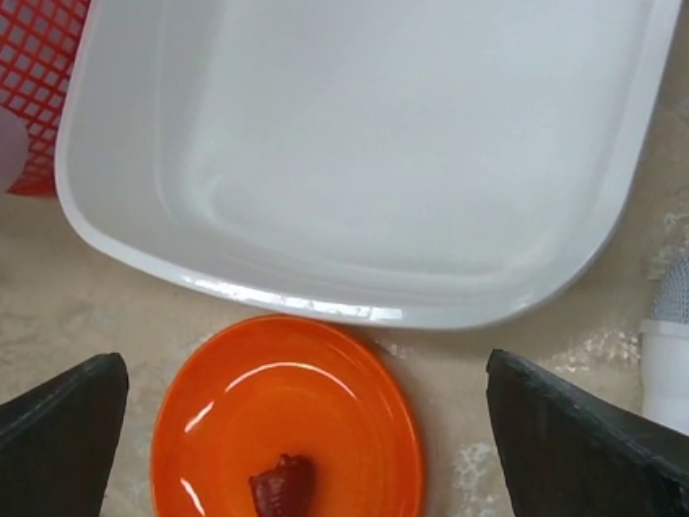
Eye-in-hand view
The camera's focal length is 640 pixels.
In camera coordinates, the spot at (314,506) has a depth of 304 millimetres.
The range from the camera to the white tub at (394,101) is 342 millimetres.
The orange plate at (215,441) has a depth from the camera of 333 millimetres.
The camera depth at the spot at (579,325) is 282 millimetres.
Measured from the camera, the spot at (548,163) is 301 millimetres away.
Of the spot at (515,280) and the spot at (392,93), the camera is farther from the spot at (392,93).
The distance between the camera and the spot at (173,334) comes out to 369 millimetres.
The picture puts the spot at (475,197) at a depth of 311 millimetres.
